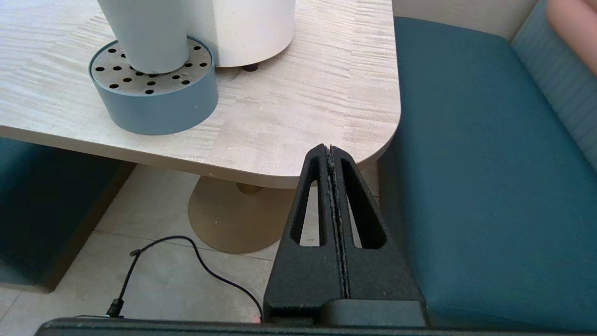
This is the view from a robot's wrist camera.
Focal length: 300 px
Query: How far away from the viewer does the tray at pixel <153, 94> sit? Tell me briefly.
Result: 0.278 m, roughly.
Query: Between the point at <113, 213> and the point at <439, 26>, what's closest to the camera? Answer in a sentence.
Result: The nearer one is the point at <113, 213>.
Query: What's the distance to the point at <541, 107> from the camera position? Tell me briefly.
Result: Somewhere near 0.929 m.
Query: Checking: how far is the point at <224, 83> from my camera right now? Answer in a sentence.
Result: The camera is 0.376 m from the point at <224, 83>.
